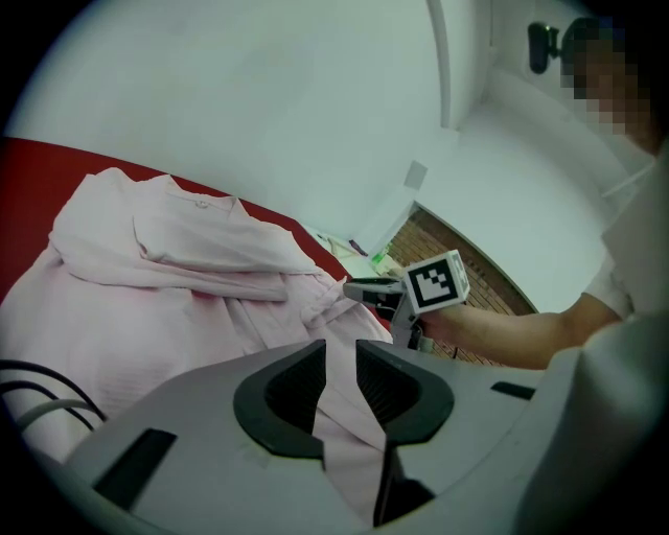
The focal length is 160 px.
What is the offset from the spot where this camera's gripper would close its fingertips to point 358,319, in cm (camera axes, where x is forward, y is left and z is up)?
(23.0, -3.5, -6.7)

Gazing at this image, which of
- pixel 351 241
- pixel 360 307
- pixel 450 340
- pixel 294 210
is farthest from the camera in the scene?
pixel 351 241

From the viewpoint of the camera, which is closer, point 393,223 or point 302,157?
point 302,157

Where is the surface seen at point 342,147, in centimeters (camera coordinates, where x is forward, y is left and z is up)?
(62.8, -1.6, 53.9)

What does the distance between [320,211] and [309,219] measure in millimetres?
75

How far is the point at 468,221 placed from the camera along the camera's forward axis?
1.048 metres

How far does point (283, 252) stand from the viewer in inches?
14.10

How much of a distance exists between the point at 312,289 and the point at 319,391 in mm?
229

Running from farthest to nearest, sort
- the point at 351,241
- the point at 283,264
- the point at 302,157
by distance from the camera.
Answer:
the point at 351,241
the point at 302,157
the point at 283,264

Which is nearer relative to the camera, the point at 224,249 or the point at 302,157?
the point at 224,249

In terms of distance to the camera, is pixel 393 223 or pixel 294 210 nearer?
pixel 294 210

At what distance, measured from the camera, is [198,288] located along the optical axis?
136mm

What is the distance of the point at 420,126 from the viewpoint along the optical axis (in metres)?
0.840

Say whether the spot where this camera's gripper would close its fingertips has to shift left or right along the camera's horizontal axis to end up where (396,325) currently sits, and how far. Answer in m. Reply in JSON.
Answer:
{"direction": "right", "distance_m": 0.077}

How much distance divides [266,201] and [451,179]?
1.446 m

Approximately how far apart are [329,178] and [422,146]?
98.4 cm

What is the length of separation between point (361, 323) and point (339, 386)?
16.9 centimetres

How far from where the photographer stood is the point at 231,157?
1.227 ft

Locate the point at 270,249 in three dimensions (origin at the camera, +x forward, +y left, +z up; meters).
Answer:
(0.321, 0.146, 0.034)

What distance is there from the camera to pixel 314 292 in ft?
1.015

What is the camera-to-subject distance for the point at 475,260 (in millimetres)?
1128

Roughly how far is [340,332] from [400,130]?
113.4 centimetres

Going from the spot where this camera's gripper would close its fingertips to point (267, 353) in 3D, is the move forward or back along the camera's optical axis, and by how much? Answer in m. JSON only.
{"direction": "back", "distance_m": 0.034}

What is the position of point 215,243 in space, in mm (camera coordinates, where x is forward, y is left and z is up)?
(198, 181, 31)

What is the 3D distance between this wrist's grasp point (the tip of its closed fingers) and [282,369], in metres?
0.058

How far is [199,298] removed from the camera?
0.436ft

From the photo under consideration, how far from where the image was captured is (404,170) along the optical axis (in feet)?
3.675
